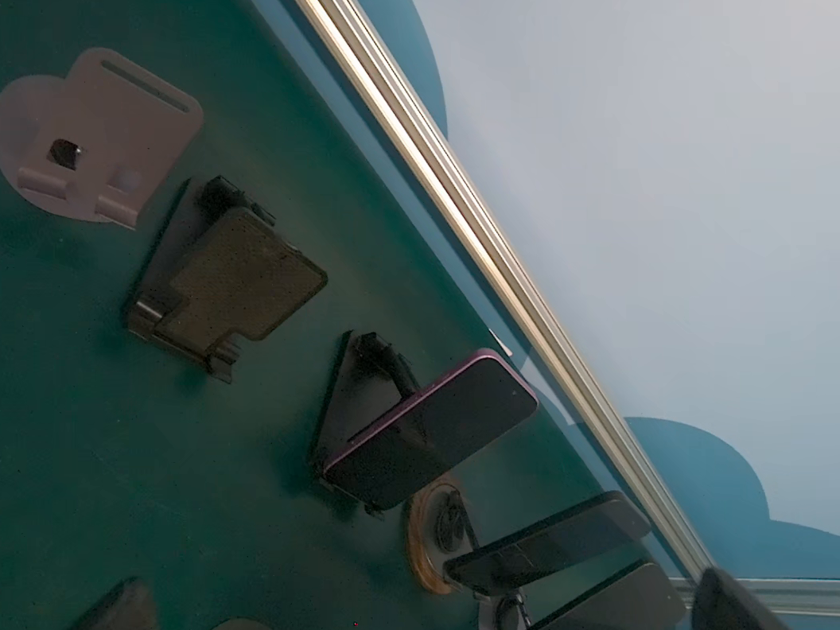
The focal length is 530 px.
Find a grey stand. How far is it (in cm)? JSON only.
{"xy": [93, 134], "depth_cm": 26.0}
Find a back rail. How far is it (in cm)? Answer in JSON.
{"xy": [415, 126], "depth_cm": 44.7}
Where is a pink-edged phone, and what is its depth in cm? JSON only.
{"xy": [431, 422], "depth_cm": 35.5}
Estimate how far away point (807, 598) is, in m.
0.786
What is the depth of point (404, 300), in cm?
51.8
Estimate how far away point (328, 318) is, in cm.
43.7
